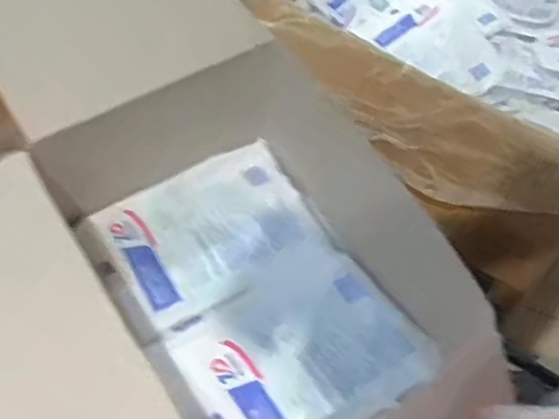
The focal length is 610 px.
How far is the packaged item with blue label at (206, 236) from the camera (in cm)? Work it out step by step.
Endpoints: (123, 279), (289, 178)
True size ≈ 16.0 cm
Size in pixels = sqrt((289 - 123)^2 + (279 - 178)^2) = 194 px
Depth = focal length * true size / size in pixels = 610 * 16.0 / 194 = 50.3 cm
